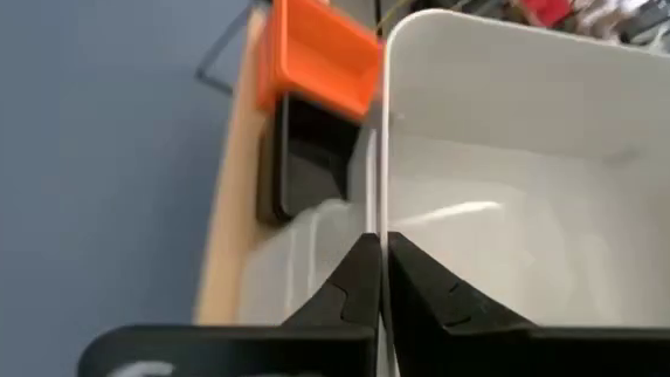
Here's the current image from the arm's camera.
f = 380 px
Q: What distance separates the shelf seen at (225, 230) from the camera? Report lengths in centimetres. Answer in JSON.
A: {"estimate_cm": 32.0}
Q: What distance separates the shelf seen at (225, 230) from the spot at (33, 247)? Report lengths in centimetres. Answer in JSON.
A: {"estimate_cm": 18.7}
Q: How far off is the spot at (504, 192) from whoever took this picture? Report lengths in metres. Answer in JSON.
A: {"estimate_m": 0.213}
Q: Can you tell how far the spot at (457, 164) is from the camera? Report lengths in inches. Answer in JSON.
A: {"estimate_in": 8.3}
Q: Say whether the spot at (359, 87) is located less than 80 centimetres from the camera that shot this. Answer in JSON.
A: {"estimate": true}
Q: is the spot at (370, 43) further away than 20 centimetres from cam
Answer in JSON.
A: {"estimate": true}
